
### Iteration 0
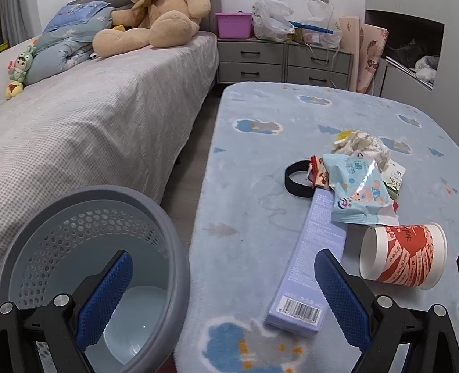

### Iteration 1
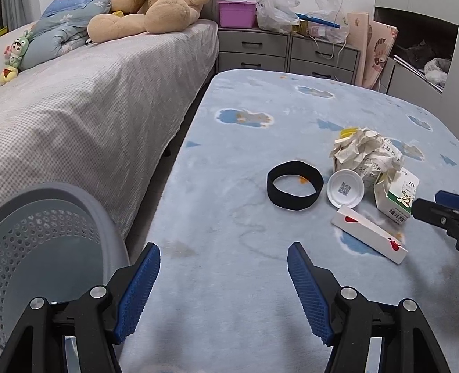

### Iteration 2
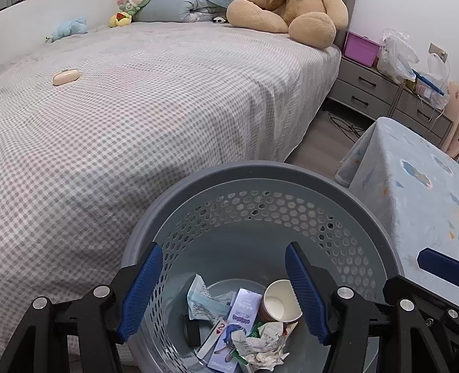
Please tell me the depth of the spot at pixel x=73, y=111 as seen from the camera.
approximately 20.4 centimetres
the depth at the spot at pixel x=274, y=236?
approximately 30.8 centimetres
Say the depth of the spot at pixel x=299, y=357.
approximately 26.0 centimetres
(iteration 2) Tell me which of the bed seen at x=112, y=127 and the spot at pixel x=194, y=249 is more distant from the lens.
the spot at pixel x=194, y=249
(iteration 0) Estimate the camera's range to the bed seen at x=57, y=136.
approximately 32.1 centimetres
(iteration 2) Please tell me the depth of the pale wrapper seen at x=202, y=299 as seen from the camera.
approximately 31.2 centimetres
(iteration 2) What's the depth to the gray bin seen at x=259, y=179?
approximately 25.6 centimetres
